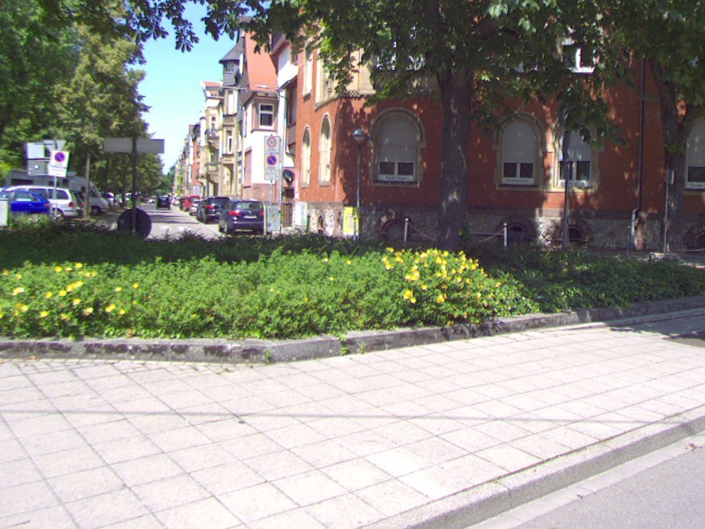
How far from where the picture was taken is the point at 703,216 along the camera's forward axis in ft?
74.0

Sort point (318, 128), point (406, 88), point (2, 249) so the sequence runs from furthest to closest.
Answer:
point (318, 128) → point (406, 88) → point (2, 249)

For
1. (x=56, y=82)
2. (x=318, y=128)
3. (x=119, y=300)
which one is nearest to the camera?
(x=119, y=300)

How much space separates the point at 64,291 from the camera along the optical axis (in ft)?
19.0

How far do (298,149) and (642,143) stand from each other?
53.8ft

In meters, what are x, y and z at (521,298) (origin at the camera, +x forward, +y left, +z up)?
(8.09, -2.02, -0.38)

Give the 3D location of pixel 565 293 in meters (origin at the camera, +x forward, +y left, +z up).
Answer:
(8.54, -2.69, -0.35)

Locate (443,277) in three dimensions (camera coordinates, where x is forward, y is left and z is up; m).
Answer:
(6.96, -0.94, -0.12)

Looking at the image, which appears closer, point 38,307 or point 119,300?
point 38,307

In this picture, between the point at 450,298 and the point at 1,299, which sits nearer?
the point at 1,299

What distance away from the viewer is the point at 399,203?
980 inches

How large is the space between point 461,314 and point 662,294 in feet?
14.6

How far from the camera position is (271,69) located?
167ft

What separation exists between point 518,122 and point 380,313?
19.7 metres

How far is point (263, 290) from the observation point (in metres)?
6.20

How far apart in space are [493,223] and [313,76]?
10912mm

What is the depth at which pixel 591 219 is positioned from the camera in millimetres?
23945

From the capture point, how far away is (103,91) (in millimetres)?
37612

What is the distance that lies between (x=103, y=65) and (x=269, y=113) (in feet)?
68.3

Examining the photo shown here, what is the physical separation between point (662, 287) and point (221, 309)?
6782 millimetres

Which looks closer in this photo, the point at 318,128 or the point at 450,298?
the point at 450,298

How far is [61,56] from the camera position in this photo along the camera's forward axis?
40204 mm

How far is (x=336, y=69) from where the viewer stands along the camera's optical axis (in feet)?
64.9
